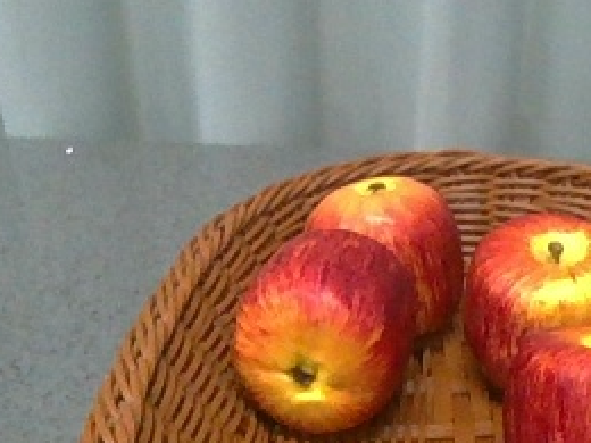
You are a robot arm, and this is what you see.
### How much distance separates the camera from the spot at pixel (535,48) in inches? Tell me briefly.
26.3 inches from the camera.

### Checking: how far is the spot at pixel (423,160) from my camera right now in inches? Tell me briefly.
It's roughly 17.9 inches from the lens.

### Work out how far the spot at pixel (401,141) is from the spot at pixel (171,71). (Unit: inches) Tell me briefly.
Around 7.1 inches.

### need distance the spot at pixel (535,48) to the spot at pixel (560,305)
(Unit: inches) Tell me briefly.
It comes to 15.2 inches.

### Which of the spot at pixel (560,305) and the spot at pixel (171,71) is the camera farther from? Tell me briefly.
The spot at pixel (171,71), it's more distant.

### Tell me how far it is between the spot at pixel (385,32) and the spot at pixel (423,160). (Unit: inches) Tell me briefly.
They're about 9.4 inches apart.

